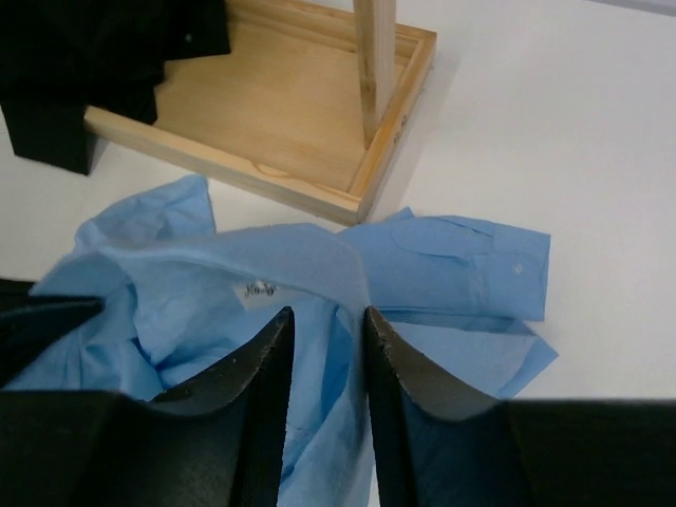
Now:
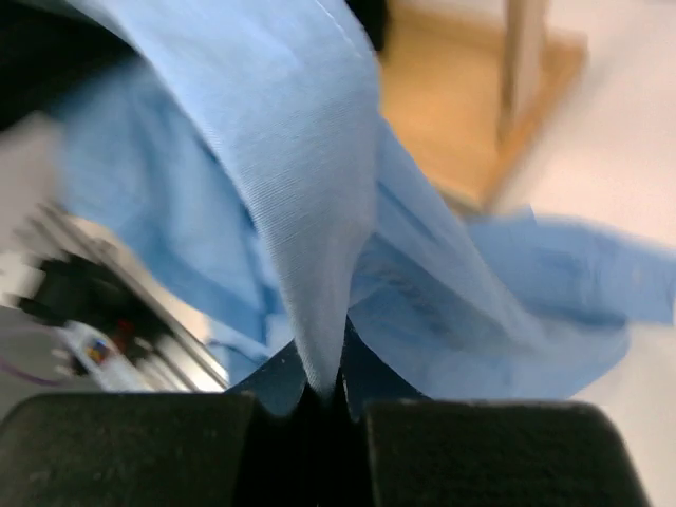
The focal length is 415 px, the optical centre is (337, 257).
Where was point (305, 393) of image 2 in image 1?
on the gripper
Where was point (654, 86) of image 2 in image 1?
[498, 71]
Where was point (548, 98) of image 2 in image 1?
[408, 91]
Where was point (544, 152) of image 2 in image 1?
[412, 146]
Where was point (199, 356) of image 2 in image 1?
hidden
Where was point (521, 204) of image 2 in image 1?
[399, 204]
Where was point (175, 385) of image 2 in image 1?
hidden
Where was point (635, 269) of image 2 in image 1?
[514, 256]
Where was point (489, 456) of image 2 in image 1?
on the gripper
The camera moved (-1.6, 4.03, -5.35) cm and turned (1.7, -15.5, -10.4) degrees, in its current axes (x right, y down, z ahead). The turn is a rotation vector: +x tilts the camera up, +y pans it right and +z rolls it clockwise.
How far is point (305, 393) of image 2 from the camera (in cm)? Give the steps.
Same point in image 1: it moves with the camera, so can't triangulate
Estimated depth: about 7.7 cm
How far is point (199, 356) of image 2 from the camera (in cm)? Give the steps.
Same point in image 1: hidden, so can't triangulate
Estimated depth: about 53.3 cm
